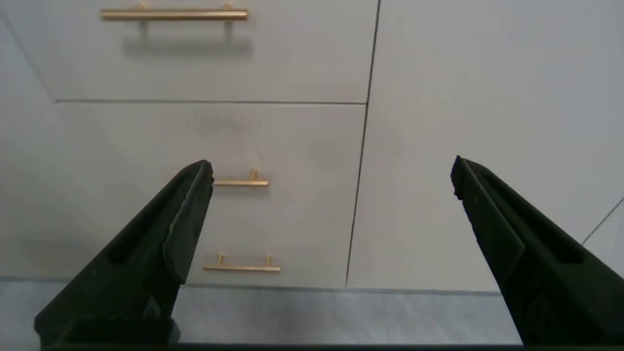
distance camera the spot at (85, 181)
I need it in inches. ~19.0 inches
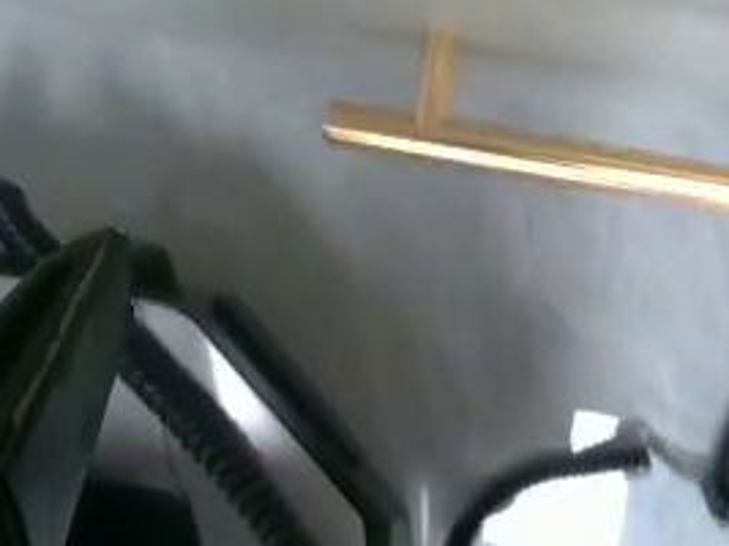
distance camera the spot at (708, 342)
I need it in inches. ~28.3 inches
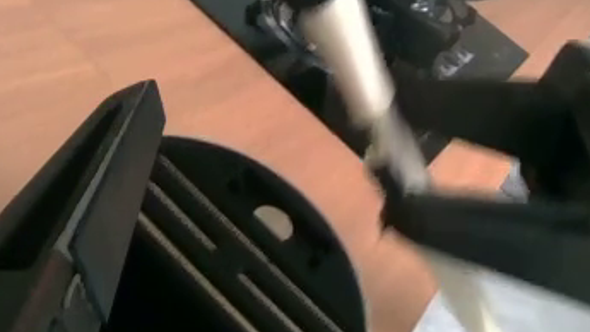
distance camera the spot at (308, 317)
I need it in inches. ~8.3 inches
